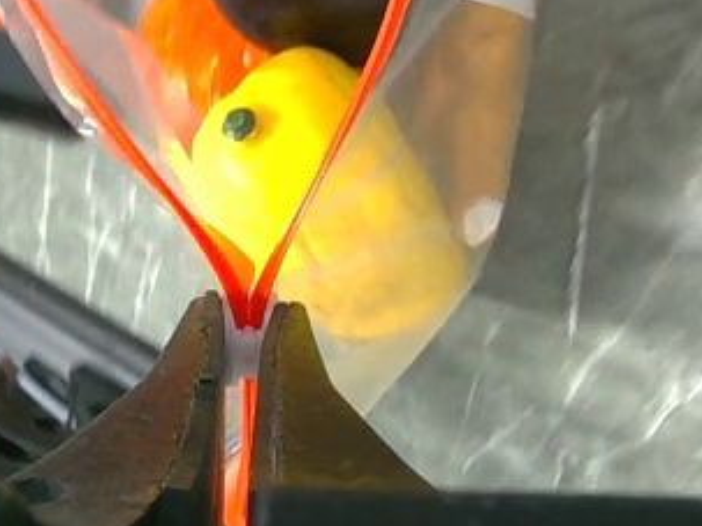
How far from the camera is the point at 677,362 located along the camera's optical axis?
301 mm

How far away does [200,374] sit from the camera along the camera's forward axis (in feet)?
0.357

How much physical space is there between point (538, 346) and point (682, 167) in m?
0.088

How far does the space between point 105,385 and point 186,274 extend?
126 millimetres

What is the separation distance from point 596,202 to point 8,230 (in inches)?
18.02

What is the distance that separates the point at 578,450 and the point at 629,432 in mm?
23

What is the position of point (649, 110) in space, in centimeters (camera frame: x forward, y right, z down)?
(28.1, 9.0, -4.7)

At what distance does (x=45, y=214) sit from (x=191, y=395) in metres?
0.513

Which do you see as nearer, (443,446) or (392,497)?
(392,497)

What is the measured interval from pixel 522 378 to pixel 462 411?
37 millimetres

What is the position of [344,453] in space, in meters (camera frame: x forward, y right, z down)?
(0.087, -0.001, 0.018)

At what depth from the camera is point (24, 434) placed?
265 millimetres

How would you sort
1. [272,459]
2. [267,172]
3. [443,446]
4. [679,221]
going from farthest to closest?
[443,446] → [679,221] → [267,172] → [272,459]

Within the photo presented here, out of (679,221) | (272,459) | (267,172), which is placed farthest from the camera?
(679,221)

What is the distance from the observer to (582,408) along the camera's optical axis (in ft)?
1.092

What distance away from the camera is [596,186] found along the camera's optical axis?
0.302 metres

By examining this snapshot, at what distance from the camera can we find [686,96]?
0.892 feet

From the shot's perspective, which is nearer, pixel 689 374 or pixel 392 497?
pixel 392 497

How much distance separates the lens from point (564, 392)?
33.6 cm

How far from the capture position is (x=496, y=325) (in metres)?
0.348

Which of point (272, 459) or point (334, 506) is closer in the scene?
point (334, 506)

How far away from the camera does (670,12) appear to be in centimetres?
26.7

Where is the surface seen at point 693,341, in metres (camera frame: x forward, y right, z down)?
(0.296, 0.107, 0.024)
